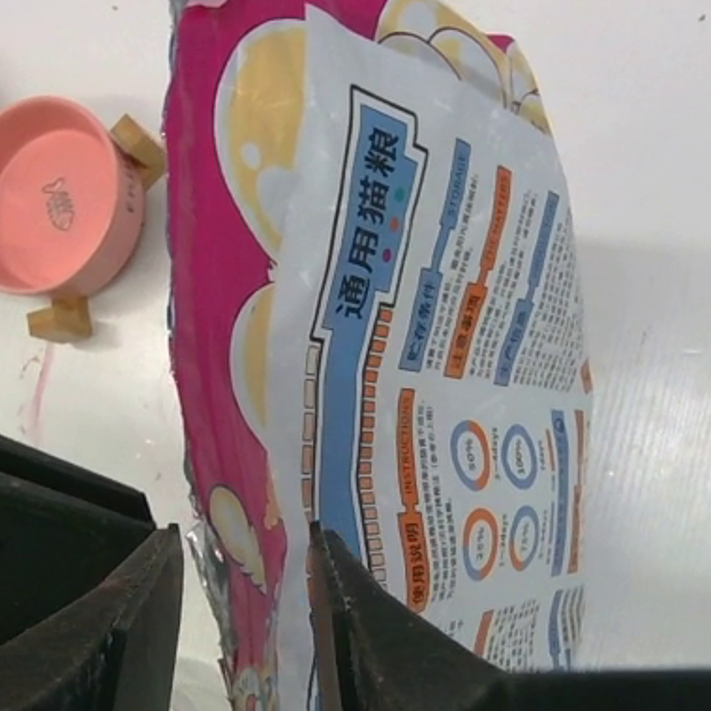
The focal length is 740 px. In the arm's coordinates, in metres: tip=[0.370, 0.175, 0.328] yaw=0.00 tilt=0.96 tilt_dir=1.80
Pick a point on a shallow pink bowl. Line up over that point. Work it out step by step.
Shallow pink bowl: at (42, 196)
Where the gripper would land: (296, 530)
Gap right in the image ≈ -0.250 m
Gap up in the image ≈ 0.210 m
Image right, in the arm's axes = (cos(yaw), sin(yaw)) = (cos(0.00), sin(0.00)) = (1.000, 0.000)
Image up, in the arm's axes = (-sin(yaw), cos(yaw)) = (0.000, 1.000)
Move = gap right × image right + gap up × image up = -0.250 × (1.000, 0.000) + 0.210 × (0.000, 1.000) = (-0.250, 0.210) m
Target = tip + move = (0.370, 0.175) + (-0.250, 0.210) = (0.120, 0.385) m
Length of the move = √((-0.250)² + 0.210²) = 0.326 m
Lined up already (within 0.02 m)? 0.326 ≥ 0.02, so no
